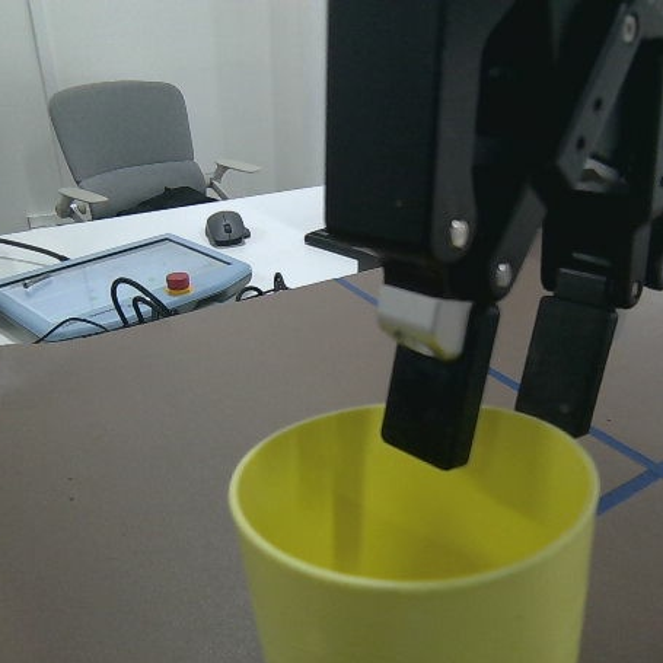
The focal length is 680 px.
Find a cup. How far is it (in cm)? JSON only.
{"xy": [411, 583], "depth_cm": 11.0}
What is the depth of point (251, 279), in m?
0.97
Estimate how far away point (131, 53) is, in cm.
214.9
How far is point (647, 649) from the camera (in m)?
0.33
